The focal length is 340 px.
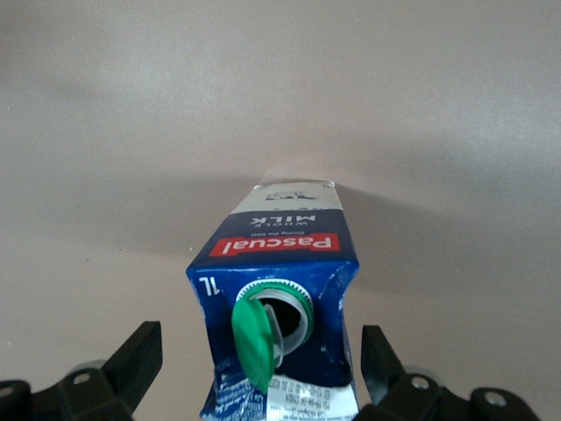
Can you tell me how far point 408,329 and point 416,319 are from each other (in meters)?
0.014

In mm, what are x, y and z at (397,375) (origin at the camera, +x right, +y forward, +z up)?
(38, 113, -54)

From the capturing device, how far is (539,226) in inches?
12.18

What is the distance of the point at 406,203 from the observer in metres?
0.312

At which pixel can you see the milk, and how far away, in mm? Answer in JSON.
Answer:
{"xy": [277, 306], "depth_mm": 130}

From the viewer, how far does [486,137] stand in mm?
291

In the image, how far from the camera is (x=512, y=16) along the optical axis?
0.266 metres

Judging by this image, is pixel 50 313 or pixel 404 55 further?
pixel 50 313

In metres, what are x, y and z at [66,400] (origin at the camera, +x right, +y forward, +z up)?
(-0.061, 0.094, -0.052)

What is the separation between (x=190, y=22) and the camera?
28.3 centimetres

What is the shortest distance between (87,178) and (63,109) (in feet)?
0.215

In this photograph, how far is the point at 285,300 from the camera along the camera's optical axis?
125mm

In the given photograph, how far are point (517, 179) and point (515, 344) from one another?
17.2cm

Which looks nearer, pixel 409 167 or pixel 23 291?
pixel 409 167

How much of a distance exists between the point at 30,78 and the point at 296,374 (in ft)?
1.130

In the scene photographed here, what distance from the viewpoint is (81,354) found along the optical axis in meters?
0.385

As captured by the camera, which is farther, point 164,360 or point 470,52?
point 164,360

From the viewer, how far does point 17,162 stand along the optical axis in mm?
327
